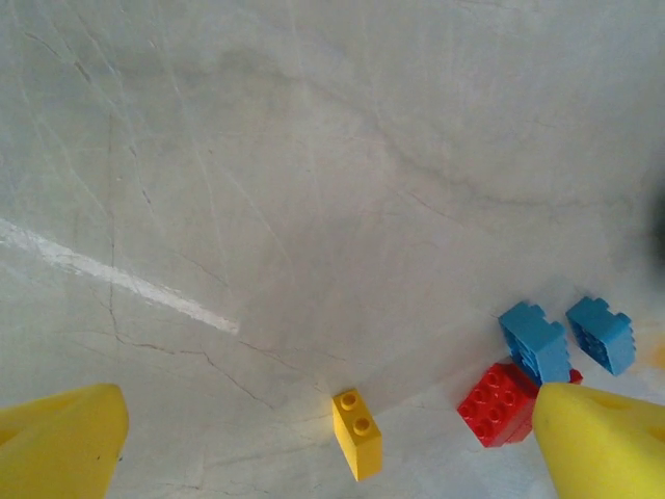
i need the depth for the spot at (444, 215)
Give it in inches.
7.4 inches.
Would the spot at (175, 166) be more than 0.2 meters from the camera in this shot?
No.
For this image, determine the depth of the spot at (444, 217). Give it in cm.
18.8 centimeters.
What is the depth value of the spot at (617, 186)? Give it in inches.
9.0 inches.
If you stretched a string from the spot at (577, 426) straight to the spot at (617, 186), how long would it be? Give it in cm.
20.2 centimeters.
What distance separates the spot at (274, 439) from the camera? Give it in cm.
22.9 centimeters.
